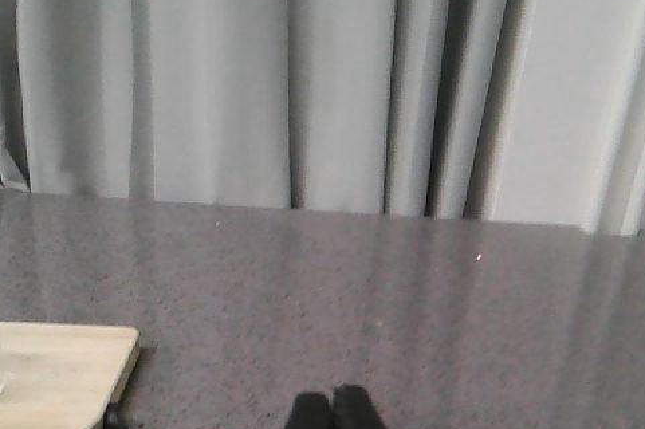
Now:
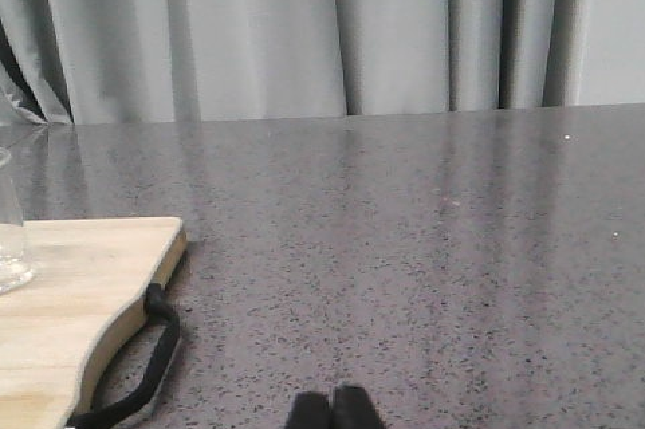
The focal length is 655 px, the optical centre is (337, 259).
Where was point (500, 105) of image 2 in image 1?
[427, 210]
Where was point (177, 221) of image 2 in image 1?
[133, 333]
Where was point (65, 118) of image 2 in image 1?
[22, 186]
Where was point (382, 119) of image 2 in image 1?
[322, 218]
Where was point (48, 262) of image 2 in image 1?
[16, 371]
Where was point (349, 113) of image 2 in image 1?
[292, 205]
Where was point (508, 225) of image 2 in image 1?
[421, 352]
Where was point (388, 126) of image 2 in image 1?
[327, 226]
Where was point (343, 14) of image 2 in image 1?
[295, 120]
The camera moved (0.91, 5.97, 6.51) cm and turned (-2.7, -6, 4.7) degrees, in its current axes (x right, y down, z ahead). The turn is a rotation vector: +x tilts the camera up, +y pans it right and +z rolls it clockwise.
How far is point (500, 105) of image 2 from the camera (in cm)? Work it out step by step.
Same point in image 1: (427, 210)
Lens distortion: small
Without the rotation = (427, 210) rotated by (2.7, 6, -4.7) degrees = (493, 167)
Shift in y = 167 − 105 = 62 px
Pixels from centre = 167 − 259 = -92 px
Depth = (focal length × move down − pixels from centre × move ahead) ÷ shift = (655 × 5.97 − (-92) × 6.51) ÷ 62 = (3910.35 − (-598.92)) ÷ 62 = 4509.27 ÷ 62 = 72.7 cm
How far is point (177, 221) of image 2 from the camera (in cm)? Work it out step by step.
Same point in image 1: (133, 333)
Lens distortion: small
Without the rotation = (133, 333) rotated by (2.7, 6, -4.7) degrees = (212, 314)
Shift in y = 314 − 221 = 93 px
Pixels from centre = 314 − 259 = 55 px
Depth = (focal length × move down − pixels from centre × move ahead) ÷ shift = (655 × 5.97 − 55 × 6.51) ÷ 93 = (3910.35 − 358.05) ÷ 93 = 3552.3 ÷ 93 = 38.2 cm
